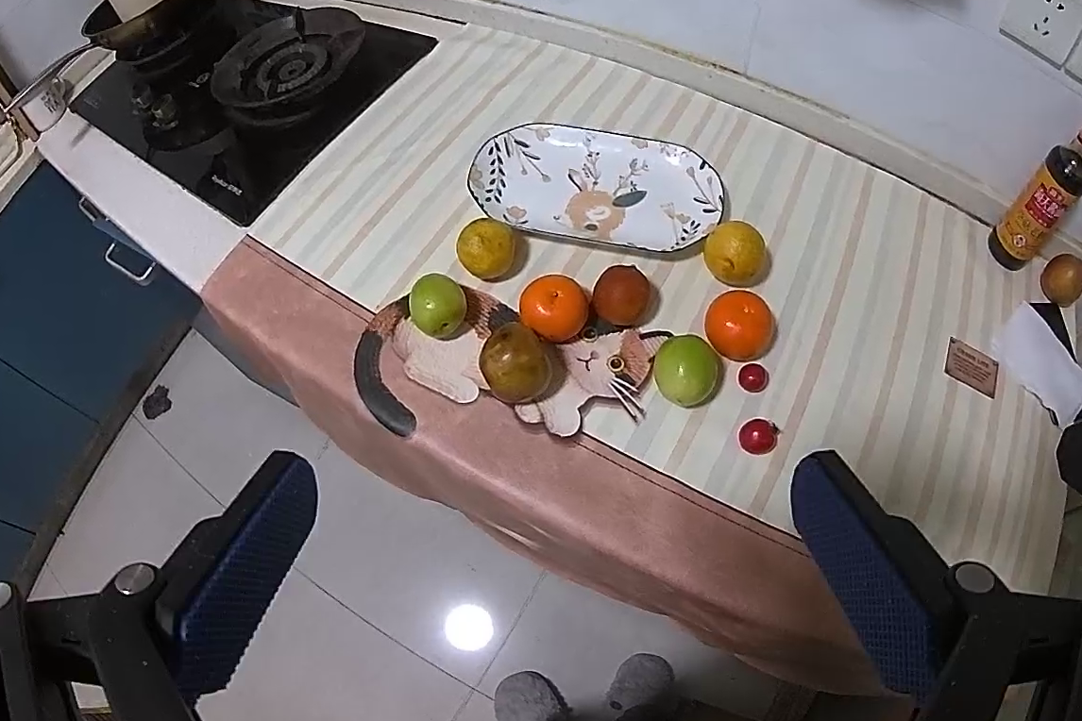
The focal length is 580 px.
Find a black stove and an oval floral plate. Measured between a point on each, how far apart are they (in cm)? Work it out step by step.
Black stove: at (229, 127), depth ≈ 73.8 cm
Oval floral plate: at (602, 187), depth ≈ 64.1 cm
Difference across the image ≈ 54.5 cm
Depth difference = 73.8 - 64.1 = 9.7 cm
Distance = √(difference across the image² + depth difference²) = √(54.5² + 9.7²) = 55.4 cm
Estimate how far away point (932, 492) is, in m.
0.45
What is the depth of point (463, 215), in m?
0.64
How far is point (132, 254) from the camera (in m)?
0.73
